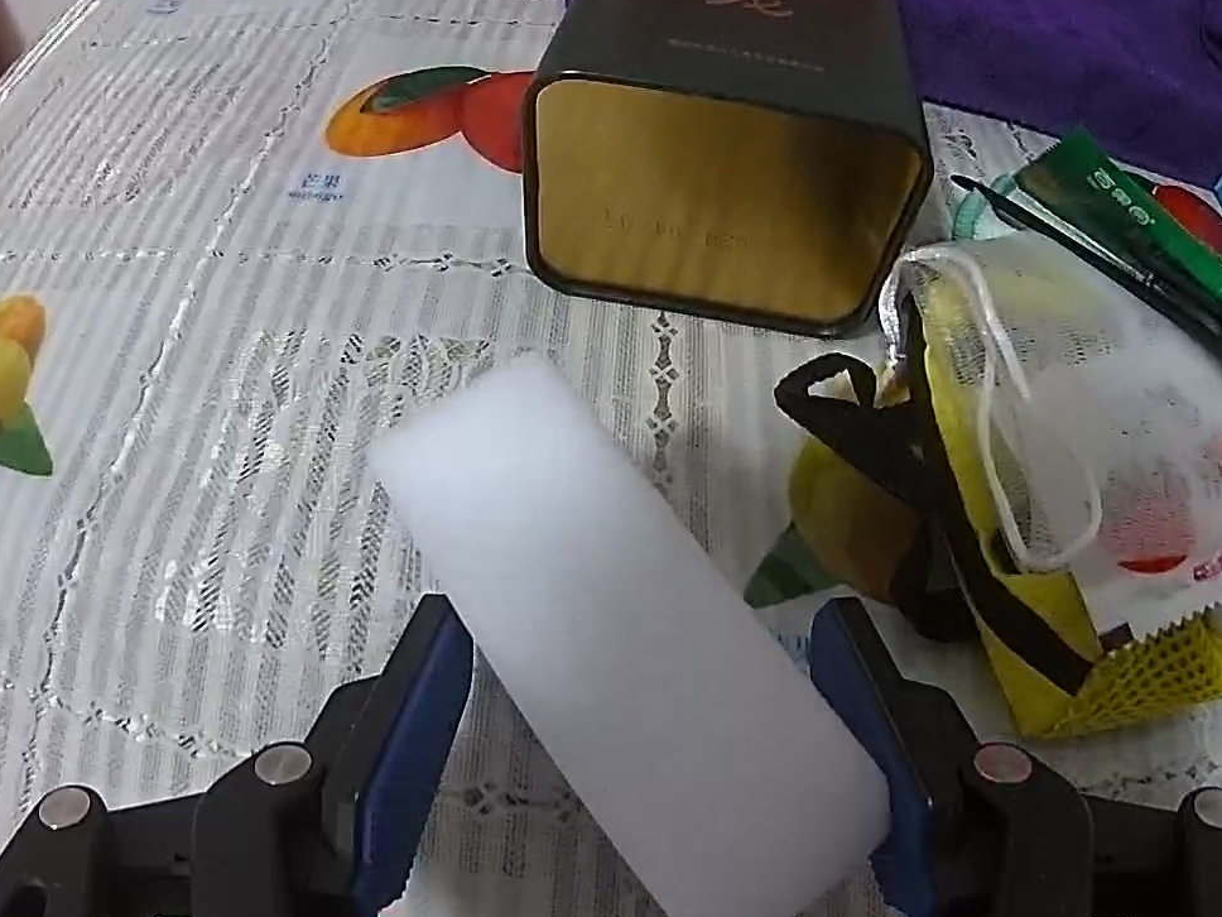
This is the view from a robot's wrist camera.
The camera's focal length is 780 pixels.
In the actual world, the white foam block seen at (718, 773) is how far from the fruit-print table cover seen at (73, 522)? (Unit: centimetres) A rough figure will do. 15 cm
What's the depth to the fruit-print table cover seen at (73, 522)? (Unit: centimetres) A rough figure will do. 14 cm
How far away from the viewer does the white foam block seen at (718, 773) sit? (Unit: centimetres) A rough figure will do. 8 cm
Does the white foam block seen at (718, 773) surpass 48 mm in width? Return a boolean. False
